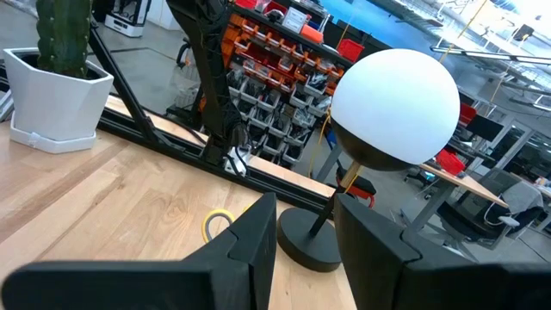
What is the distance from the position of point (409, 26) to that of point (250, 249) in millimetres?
5143

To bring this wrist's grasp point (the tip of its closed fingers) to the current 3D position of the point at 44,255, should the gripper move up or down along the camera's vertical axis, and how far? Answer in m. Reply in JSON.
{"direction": "down", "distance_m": 0.098}

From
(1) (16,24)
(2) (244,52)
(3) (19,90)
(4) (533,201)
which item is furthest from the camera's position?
(1) (16,24)

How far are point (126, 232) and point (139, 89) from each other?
2.997m

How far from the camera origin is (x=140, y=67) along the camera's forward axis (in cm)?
361.0

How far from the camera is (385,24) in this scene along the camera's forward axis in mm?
4285

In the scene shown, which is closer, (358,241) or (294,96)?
(358,241)

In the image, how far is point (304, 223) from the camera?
575 mm

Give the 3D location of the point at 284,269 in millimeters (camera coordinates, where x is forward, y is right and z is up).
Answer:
(476, 14, -195)

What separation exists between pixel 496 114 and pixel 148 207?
586.6 cm

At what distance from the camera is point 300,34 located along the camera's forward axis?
204.2 cm

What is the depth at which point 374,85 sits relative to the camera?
1.350 feet

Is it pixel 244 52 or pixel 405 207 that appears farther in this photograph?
pixel 405 207

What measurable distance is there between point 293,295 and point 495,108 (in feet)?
18.844

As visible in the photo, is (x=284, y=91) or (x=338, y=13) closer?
(x=284, y=91)

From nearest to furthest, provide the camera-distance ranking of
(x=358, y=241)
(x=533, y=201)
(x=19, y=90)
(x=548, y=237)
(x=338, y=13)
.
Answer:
(x=358, y=241) < (x=19, y=90) < (x=533, y=201) < (x=338, y=13) < (x=548, y=237)

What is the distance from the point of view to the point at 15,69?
1.365 feet

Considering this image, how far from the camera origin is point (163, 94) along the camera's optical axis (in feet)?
10.360

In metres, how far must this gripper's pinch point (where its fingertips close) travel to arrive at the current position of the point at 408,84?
0.361

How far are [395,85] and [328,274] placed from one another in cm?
34.8

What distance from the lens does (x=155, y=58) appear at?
4246mm

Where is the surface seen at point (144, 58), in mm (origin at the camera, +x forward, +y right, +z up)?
(4033, -1940, 1445)

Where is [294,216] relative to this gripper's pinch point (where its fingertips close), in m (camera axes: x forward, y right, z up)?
(0.471, 0.026, -0.106)

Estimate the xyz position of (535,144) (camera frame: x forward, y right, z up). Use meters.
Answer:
(4.665, 4.398, 0.213)

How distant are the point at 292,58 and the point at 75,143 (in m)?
1.835

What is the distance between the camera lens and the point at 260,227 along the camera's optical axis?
7.4 centimetres

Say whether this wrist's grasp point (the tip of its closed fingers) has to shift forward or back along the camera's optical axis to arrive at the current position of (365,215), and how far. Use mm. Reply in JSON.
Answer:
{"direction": "back", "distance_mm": 27}
